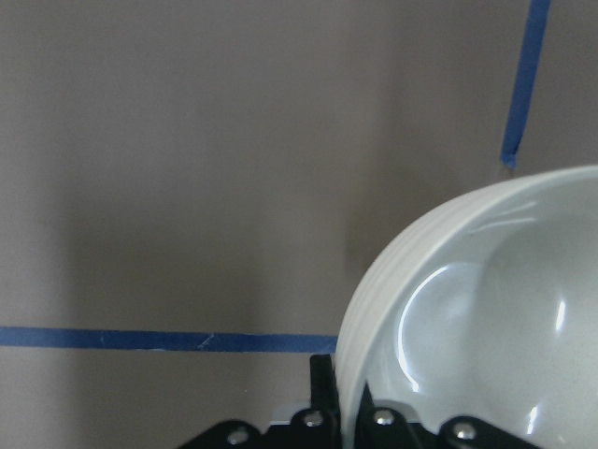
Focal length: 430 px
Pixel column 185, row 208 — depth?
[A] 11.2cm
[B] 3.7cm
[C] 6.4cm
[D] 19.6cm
D

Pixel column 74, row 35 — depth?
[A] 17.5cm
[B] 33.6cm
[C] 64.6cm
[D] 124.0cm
A

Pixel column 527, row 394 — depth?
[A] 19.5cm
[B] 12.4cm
A

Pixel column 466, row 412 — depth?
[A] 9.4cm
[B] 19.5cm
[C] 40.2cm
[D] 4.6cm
B

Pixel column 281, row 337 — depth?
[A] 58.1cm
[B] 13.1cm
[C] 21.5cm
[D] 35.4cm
C

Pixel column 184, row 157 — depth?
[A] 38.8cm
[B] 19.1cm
B

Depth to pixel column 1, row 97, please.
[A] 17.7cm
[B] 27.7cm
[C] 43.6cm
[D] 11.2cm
A

